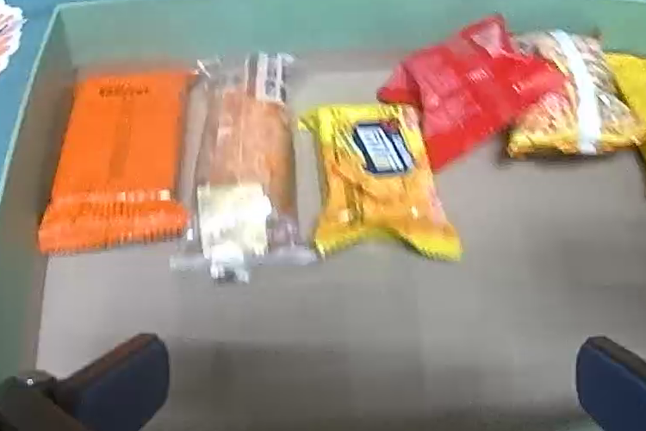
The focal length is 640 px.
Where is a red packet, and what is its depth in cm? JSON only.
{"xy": [470, 84], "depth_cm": 31.1}
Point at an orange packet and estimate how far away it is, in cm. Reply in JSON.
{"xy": [115, 182], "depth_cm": 27.1}
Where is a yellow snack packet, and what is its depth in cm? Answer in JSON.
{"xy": [379, 182], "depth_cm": 28.7}
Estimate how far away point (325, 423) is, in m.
0.24
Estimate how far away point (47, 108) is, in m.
0.28
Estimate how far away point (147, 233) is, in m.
0.26
